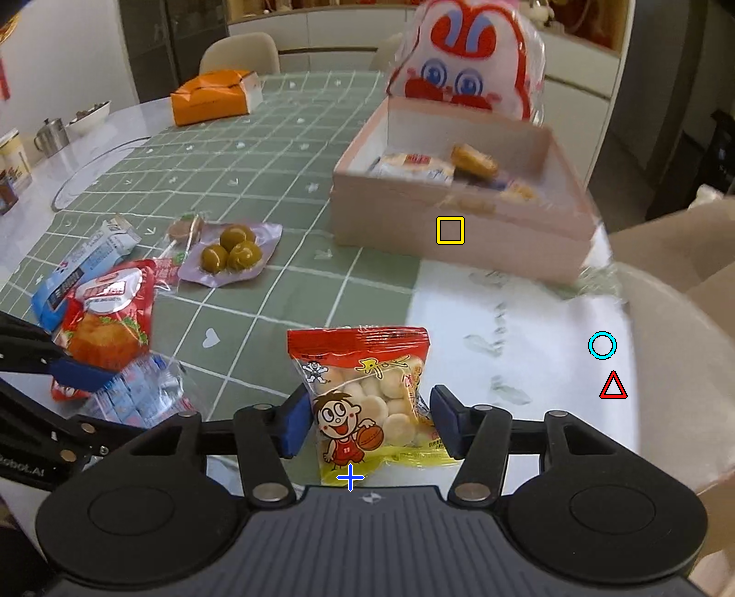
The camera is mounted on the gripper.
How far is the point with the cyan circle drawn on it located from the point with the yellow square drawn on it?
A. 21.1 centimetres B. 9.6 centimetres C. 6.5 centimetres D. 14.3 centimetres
D
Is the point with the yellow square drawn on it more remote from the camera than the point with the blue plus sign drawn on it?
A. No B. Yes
B
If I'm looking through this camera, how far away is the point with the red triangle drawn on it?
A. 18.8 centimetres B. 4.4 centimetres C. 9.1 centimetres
A
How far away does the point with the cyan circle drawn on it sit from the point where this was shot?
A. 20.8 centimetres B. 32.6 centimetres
A
